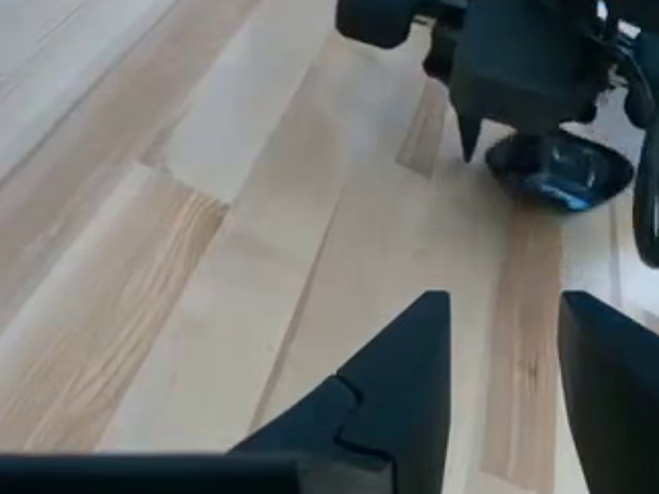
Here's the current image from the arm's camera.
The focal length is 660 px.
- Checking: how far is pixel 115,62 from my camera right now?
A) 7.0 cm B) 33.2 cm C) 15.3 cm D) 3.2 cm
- B
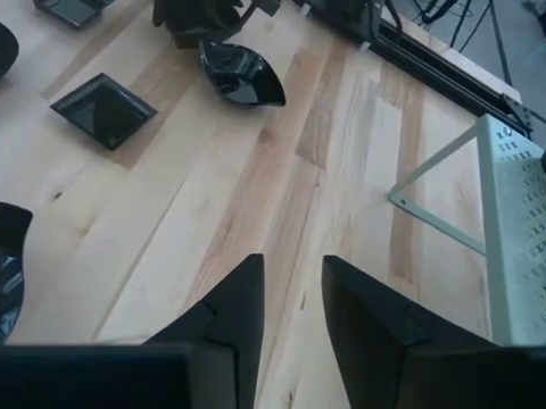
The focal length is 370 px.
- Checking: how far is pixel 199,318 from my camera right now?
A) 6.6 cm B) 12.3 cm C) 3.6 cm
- A
